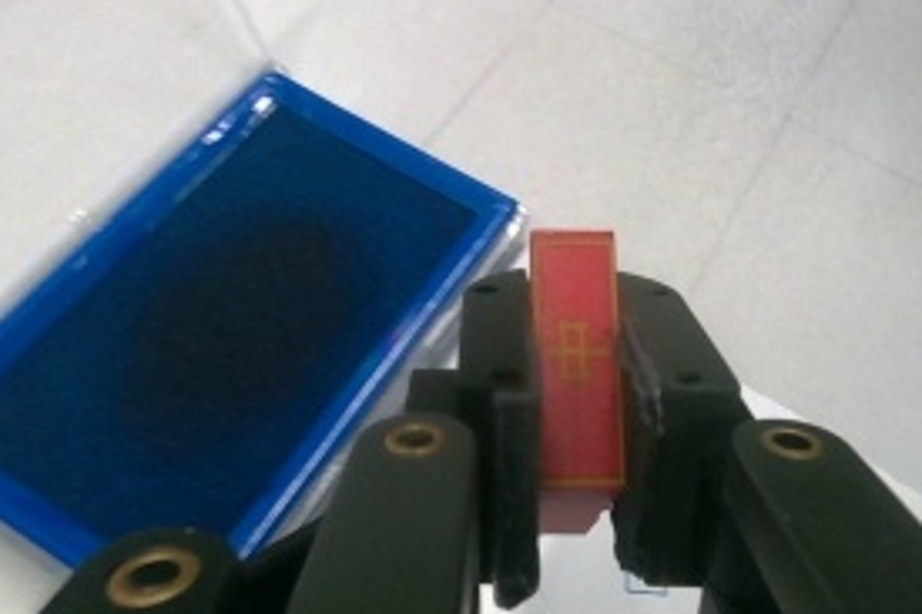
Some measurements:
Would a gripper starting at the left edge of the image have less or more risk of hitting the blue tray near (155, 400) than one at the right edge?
More
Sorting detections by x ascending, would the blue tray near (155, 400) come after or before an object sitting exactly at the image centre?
Before
